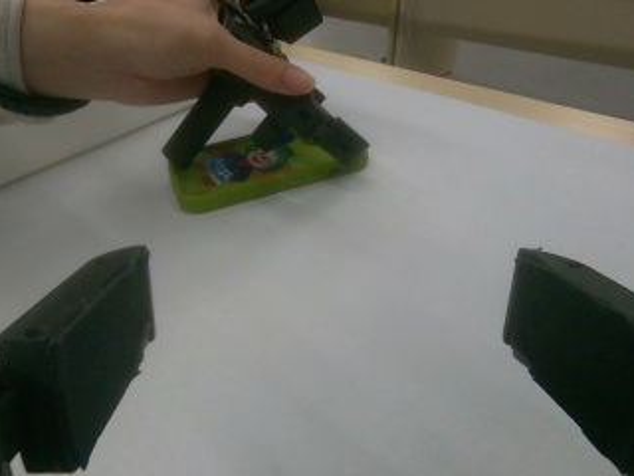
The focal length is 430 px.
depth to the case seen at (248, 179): 31 centimetres
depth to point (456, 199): 31 centimetres
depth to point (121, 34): 23 centimetres
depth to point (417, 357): 21 centimetres
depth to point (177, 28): 24 centimetres
